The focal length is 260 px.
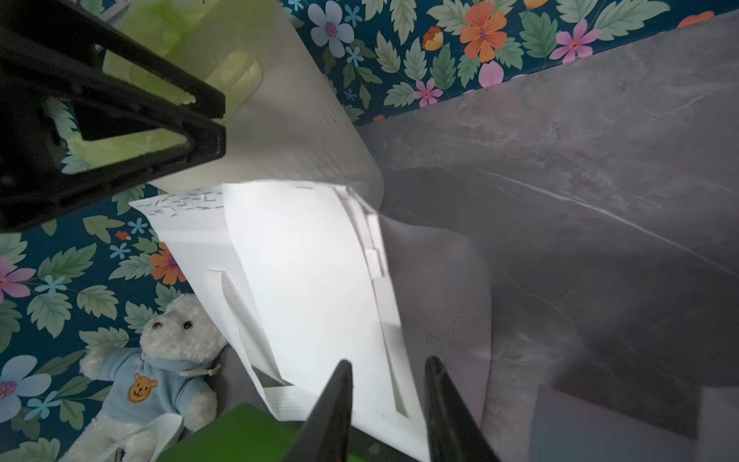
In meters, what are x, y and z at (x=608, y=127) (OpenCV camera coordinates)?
(0.274, -0.110, 0.313)

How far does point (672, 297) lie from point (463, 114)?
1.151 feet

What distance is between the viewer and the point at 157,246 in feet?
1.820

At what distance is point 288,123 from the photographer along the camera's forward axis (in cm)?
28.0

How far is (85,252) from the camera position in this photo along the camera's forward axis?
1.544 feet

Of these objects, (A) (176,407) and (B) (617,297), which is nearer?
(B) (617,297)

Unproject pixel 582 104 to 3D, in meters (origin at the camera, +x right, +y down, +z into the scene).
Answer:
(0.269, -0.150, 0.346)

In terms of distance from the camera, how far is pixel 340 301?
0.120 metres

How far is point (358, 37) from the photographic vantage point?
478 millimetres

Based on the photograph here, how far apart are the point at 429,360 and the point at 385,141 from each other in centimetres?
49.1

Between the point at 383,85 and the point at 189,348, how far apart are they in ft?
1.854

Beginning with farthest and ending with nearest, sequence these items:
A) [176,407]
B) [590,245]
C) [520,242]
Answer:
[176,407] > [520,242] > [590,245]

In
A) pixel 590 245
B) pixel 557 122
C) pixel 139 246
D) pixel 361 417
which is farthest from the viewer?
pixel 139 246

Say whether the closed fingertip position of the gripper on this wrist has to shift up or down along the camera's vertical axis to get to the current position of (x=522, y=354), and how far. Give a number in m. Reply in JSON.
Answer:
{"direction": "down", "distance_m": 0.064}

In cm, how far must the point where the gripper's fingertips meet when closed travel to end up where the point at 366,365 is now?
3.9

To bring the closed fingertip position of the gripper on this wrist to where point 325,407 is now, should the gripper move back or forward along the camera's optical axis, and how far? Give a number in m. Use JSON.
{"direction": "back", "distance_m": 0.022}

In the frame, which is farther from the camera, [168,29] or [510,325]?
[510,325]

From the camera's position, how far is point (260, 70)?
241 millimetres

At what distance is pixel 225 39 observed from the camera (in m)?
0.213

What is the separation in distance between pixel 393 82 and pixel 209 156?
1.611ft

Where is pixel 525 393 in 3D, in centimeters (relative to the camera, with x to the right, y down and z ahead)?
(12.9, 14.1, 23.2)

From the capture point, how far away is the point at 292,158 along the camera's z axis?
11.67 inches

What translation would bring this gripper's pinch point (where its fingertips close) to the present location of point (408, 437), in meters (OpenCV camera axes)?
(0.015, 0.062, 0.051)

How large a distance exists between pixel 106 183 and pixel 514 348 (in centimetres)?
31.0

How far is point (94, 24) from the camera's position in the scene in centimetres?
11.6

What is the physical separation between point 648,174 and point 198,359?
642 millimetres

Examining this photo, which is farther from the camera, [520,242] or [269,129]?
[520,242]
